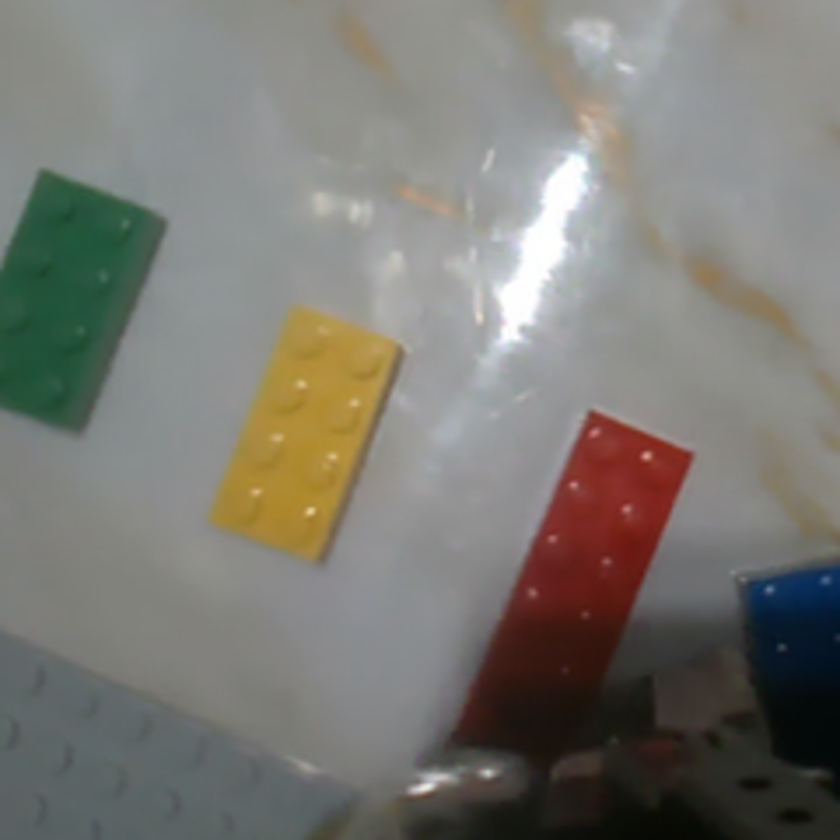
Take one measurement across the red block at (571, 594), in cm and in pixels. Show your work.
Actual span ≈ 1.6 cm
Opposite edges: (522, 574), (629, 619)
Span in the image = √((629 - 522)² + (619 - 574)²) = 116 px
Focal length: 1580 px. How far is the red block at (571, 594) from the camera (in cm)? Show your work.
Distance = focal length × actual span / span in the image = 1580 × 1.6 / 116 = 21.8 cm
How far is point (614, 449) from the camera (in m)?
0.219
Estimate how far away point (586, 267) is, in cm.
22.8
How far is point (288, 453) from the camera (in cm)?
21.6
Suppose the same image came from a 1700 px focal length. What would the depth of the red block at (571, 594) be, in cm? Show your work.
Distance = focal length × actual span / span in the image = 1700 × 1.6 / 116 = 23.4 cm
